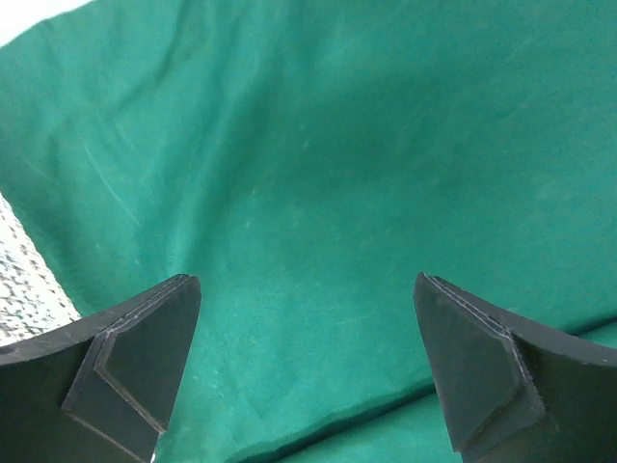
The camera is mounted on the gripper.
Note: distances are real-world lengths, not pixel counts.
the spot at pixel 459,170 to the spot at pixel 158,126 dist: 14.0 cm.
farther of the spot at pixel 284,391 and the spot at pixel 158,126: The spot at pixel 284,391.
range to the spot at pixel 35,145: 17.4 cm.
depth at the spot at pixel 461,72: 16.0 cm.
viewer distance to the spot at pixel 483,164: 17.6 cm.
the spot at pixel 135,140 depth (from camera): 17.5 cm.
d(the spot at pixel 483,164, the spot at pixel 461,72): 4.3 cm.
